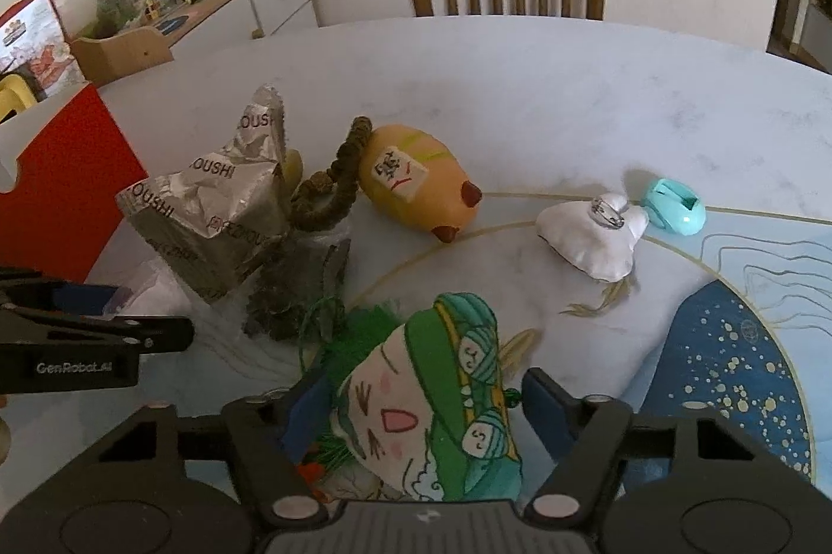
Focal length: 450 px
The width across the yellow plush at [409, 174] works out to 4.6 cm.
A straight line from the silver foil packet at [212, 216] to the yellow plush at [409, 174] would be 9.5 cm long.
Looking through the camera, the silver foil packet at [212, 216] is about 18.2 cm away.
